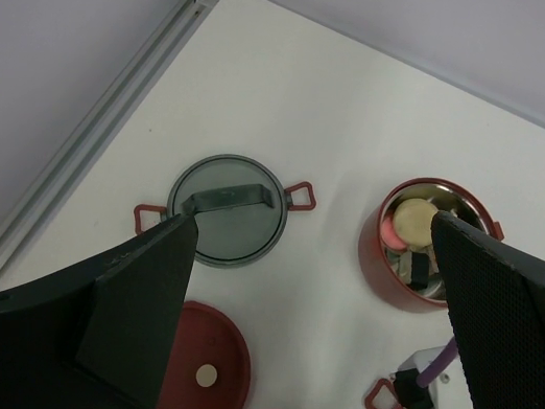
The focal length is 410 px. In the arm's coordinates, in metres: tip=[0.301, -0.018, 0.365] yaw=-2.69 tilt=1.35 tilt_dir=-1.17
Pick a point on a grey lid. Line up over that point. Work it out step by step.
Grey lid: at (227, 209)
Where the gripper would land: (247, 327)
Offset right in the image: about -0.035 m
Offset up in the image: about 0.132 m
Image right, in the arm's axes = (cos(yaw), sin(yaw)) = (cos(-2.69), sin(-2.69)) = (-0.900, -0.436)
Image up, in the arm's axes = (-sin(yaw), cos(yaw)) = (0.436, -0.900)
Move = offset right * image right + offset up * image up = -0.035 * (-0.900, -0.436) + 0.132 * (0.436, -0.900) = (0.089, -0.104) m
Target = tip + move = (0.301, -0.018) + (0.089, -0.104) = (0.390, -0.122) m
Distance to move = sqrt(0.089^2 + (-0.104)^2) = 0.137 m
Lined up before the move (within 0.02 m)? 0.137 >= 0.02, so no
